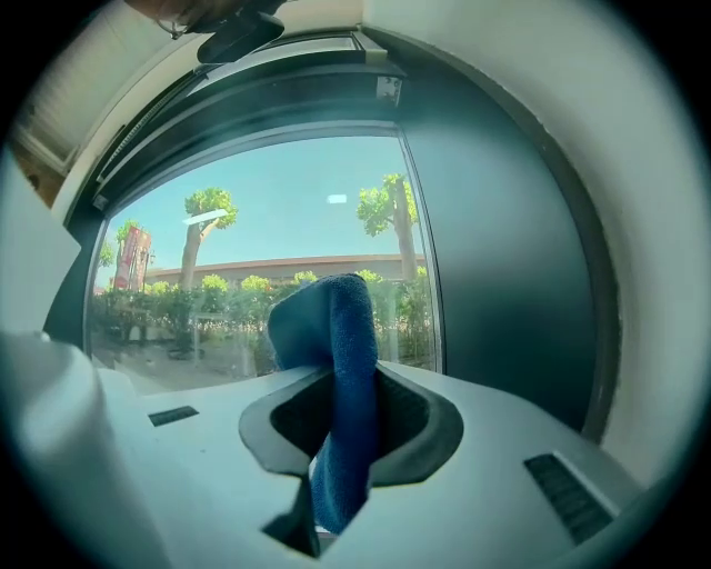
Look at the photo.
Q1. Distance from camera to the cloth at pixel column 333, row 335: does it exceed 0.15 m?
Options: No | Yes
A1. No

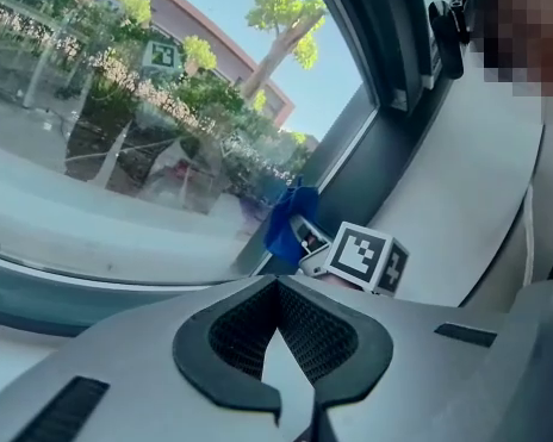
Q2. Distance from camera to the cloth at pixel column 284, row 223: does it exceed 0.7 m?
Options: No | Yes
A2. No

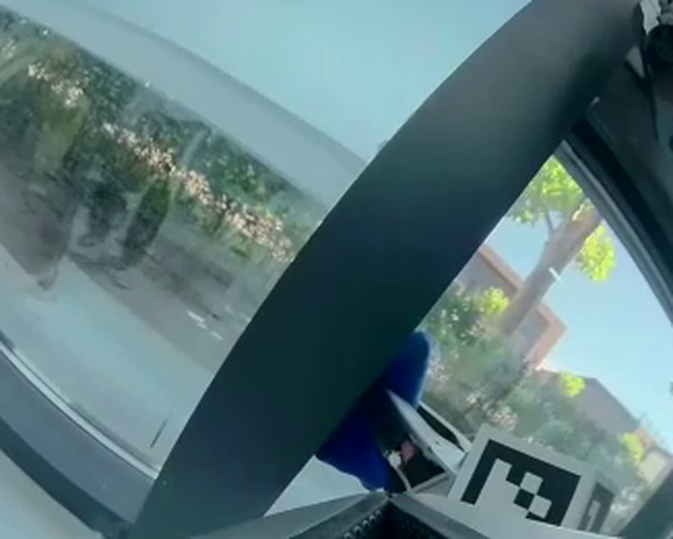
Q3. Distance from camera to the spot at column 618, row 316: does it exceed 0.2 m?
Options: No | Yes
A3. Yes

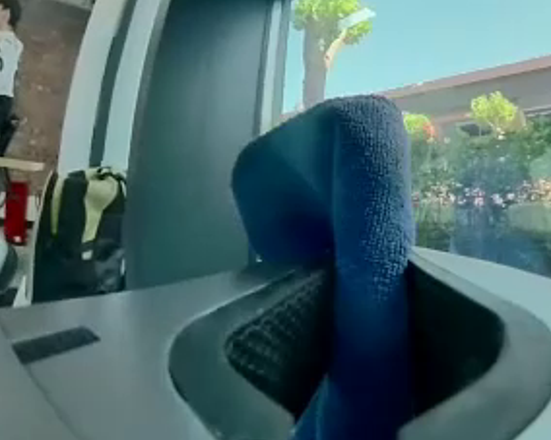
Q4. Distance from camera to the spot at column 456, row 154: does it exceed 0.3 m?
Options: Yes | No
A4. No

